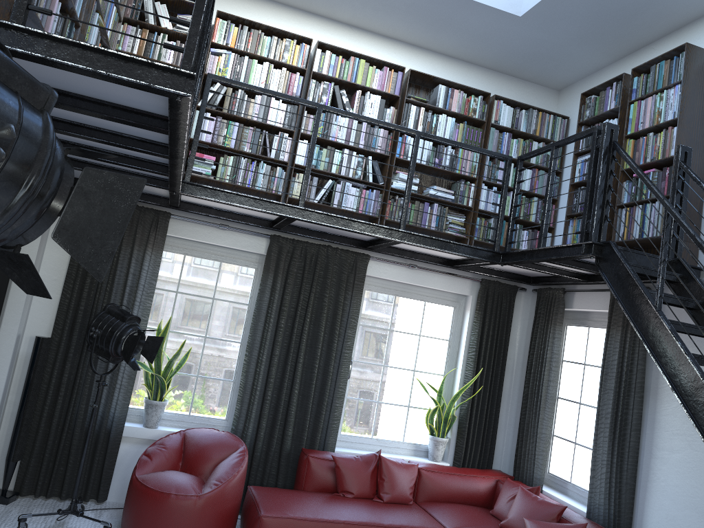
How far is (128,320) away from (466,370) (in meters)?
3.17

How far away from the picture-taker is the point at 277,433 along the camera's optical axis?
5.21 m

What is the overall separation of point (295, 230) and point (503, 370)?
94.9 inches

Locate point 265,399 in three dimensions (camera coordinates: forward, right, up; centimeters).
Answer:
(520, -74, -136)

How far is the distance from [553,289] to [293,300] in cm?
242

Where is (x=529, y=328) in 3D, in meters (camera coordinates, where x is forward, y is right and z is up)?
(6.10, 1.77, -0.89)

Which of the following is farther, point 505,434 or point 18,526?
point 505,434

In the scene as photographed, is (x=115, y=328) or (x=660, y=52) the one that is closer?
(x=115, y=328)

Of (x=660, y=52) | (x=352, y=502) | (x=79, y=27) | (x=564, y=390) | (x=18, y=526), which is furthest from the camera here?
(x=564, y=390)

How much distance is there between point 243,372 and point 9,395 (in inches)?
71.1

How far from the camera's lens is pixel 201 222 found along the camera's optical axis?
522cm

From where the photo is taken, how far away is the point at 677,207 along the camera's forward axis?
13.8ft

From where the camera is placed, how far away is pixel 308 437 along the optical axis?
5.32 meters

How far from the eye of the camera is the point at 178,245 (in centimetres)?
535

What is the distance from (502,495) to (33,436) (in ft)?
12.4

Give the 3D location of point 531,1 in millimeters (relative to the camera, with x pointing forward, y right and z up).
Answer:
(5043, 1488, 1975)

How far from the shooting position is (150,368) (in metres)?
5.05

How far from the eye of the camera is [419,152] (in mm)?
5659

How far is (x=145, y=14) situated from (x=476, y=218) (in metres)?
3.41

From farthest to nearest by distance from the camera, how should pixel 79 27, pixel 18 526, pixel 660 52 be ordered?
pixel 660 52, pixel 18 526, pixel 79 27

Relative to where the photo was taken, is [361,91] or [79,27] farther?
[361,91]

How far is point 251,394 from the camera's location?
5.20m

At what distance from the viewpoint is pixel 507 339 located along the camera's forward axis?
233 inches
